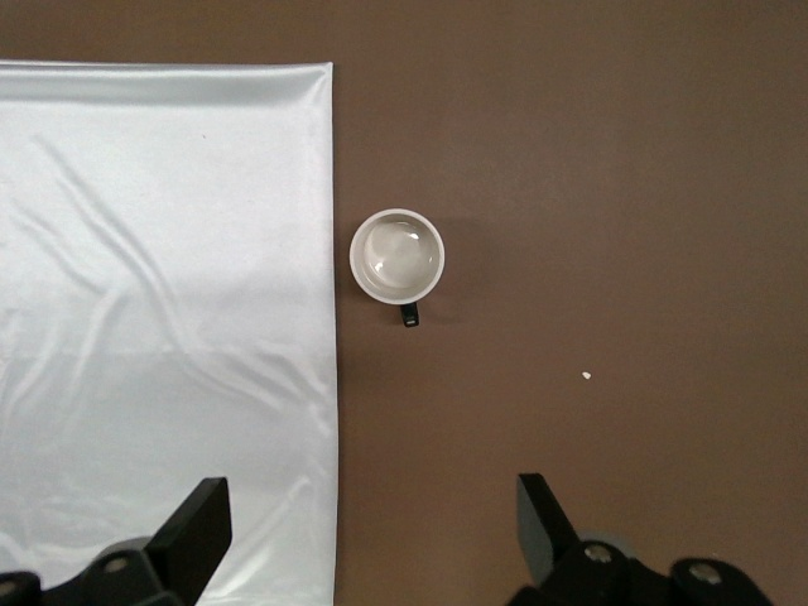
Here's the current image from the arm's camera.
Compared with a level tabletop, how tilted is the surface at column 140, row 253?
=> Roughly 1 deg
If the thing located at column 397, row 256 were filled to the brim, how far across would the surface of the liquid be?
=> Roughly 9 centimetres
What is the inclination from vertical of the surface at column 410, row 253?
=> Roughly 88 deg
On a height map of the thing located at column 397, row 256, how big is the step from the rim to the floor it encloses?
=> Roughly 7 centimetres
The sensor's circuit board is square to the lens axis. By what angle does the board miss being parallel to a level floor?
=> Roughly 9 deg
